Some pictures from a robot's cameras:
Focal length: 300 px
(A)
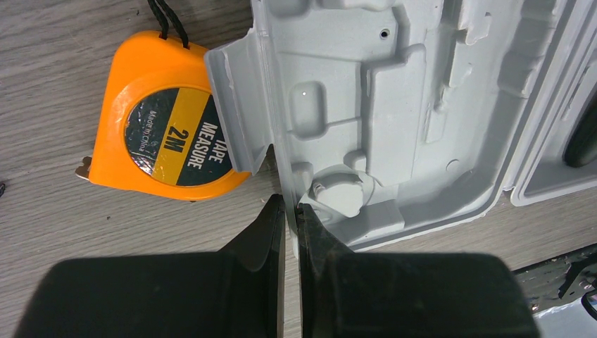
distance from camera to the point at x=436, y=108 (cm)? It's about 13.9cm away.
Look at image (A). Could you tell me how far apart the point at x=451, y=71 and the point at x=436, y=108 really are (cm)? It's about 1.8cm.
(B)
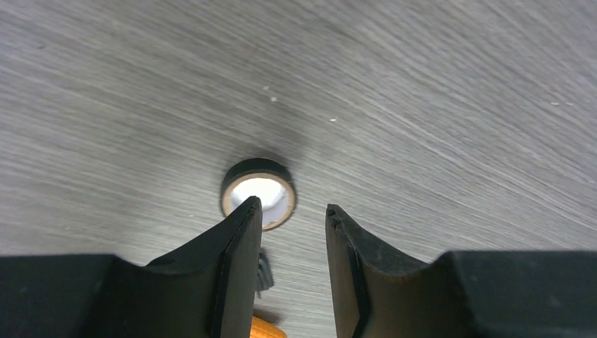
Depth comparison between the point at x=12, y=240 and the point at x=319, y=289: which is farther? The more distant is the point at x=319, y=289.
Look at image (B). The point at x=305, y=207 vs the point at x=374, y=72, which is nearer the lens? Closer: the point at x=374, y=72
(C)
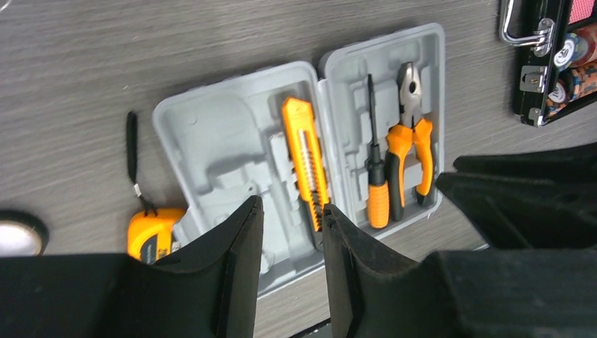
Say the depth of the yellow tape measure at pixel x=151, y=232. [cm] Somewhere near 22.7cm.
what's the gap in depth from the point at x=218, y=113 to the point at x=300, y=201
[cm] Something like 5.6cm.
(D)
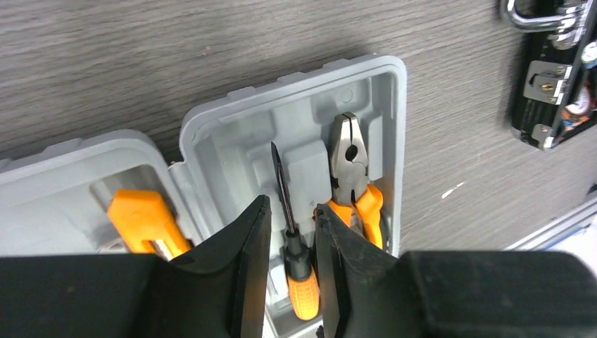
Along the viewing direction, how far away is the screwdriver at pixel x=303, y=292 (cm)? Somewhere near 21.5cm.
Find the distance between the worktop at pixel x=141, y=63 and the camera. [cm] Close to 12.8cm.
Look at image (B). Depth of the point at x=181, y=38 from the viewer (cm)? That's 12.6cm.
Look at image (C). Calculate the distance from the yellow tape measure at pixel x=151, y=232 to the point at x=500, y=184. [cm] Somewhere around 24.2cm.
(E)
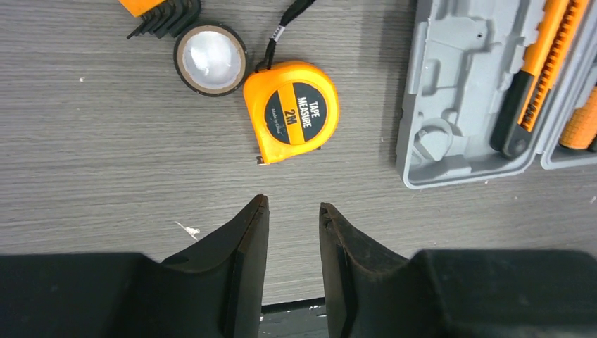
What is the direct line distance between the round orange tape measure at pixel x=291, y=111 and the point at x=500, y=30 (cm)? approx 15.0cm
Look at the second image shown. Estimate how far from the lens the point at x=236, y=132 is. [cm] Approximately 15.2cm.
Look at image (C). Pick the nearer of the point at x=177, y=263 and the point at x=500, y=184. The point at x=177, y=263 is closer to the camera.
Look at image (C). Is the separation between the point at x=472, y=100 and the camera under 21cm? no
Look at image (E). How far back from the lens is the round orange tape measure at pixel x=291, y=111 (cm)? Close to 19.1cm.
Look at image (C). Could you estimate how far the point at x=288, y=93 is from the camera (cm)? Close to 24.6cm.
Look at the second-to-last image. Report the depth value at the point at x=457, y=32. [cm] Maybe 19.1cm.
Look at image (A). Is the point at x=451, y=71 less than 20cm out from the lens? yes
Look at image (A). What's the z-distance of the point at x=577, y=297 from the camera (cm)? Somewhere near 35.2cm.
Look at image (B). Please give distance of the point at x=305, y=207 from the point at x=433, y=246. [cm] Around 11.2cm.
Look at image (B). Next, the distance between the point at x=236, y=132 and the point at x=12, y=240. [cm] Close to 13.6cm.
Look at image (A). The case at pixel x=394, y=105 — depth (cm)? 12.5cm.
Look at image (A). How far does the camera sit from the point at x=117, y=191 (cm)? Roughly 13.9cm from the viewpoint.
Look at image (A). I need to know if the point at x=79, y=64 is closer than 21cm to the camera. yes
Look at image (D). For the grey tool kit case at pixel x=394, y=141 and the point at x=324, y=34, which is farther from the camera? the grey tool kit case at pixel x=394, y=141
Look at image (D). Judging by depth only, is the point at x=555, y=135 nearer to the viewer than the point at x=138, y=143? no
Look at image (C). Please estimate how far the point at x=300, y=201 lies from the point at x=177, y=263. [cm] The distance is about 21.5cm.
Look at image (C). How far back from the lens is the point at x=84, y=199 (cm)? That's 22.1cm.
